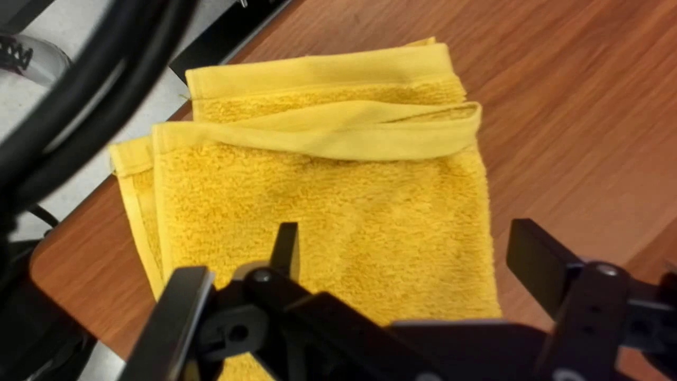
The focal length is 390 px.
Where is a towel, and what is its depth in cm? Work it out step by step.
Location: (338, 211)
Edge pixels: (125, 209), (486, 175)
Apparent size = √((486 - 125)² + (209 - 175)²) = 363 px
Physical size ≈ 18.4 cm
Depth = focal length · physical size / apparent size = 390 · 18.4 / 363 = 19.8 cm
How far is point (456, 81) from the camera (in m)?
0.20
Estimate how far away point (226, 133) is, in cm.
18.6
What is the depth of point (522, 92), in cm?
21.4
